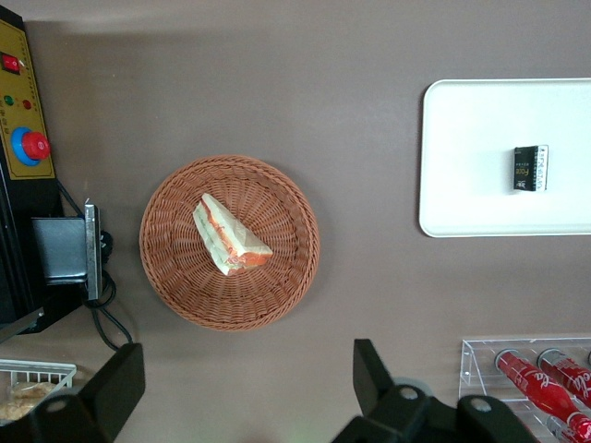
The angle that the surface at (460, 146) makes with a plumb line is 90°.
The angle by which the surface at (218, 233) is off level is 46°.
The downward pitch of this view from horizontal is 81°.
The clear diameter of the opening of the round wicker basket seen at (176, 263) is 275 millimeters.
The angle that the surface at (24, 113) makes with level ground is 89°.
